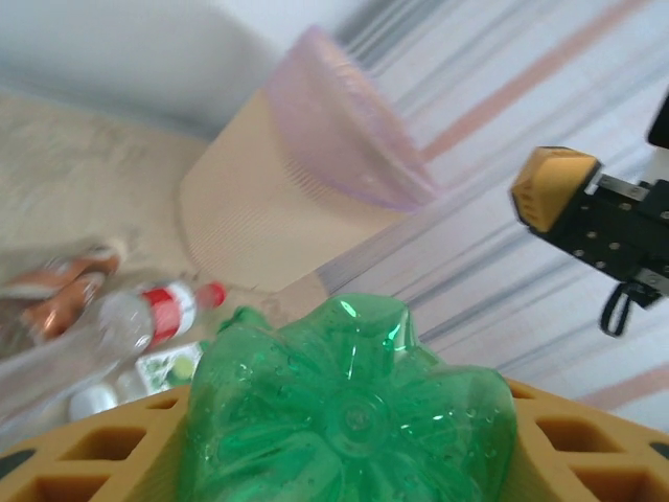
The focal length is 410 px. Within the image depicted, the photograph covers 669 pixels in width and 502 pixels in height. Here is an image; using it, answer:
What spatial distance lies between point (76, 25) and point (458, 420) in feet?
2.273

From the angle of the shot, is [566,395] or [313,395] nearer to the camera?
[313,395]

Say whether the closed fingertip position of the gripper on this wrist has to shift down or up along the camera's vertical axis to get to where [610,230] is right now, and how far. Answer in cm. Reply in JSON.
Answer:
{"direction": "up", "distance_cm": 4.6}

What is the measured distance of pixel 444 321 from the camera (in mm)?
784

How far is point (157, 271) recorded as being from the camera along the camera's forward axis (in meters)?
0.504

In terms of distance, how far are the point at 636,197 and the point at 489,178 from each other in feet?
1.597

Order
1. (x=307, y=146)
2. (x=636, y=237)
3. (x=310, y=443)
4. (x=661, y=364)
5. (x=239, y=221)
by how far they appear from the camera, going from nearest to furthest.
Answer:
(x=310, y=443) < (x=636, y=237) < (x=307, y=146) < (x=239, y=221) < (x=661, y=364)

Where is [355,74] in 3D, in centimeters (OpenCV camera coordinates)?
(3.9, -26.5, 62.0)

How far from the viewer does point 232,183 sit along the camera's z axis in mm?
517

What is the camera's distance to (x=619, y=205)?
272 millimetres

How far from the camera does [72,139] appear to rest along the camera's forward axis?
515mm

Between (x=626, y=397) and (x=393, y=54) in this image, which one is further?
(x=393, y=54)

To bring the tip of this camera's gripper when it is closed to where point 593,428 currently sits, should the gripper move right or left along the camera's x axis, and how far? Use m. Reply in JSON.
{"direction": "right", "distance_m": 0.044}

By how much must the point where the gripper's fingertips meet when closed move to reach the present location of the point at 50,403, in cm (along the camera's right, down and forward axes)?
(-20.9, 8.1, 20.6)

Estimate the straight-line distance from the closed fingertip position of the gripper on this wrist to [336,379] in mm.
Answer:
23

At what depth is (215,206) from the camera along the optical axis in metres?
0.533

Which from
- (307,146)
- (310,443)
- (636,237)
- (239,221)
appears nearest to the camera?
(310,443)

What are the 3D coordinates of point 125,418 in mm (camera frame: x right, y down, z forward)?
(-37, 31, 73)

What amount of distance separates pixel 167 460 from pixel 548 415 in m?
0.066

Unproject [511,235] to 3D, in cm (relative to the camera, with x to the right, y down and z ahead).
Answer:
(32.4, -2.2, 72.6)

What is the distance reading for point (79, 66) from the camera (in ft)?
1.985

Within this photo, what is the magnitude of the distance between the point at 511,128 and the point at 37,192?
2.338 feet

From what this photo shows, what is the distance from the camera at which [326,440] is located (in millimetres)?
66

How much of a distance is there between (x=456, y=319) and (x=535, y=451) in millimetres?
750

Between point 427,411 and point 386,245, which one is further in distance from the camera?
point 386,245

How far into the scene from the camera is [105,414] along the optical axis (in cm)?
7.5

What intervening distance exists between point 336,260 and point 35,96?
57.6 cm
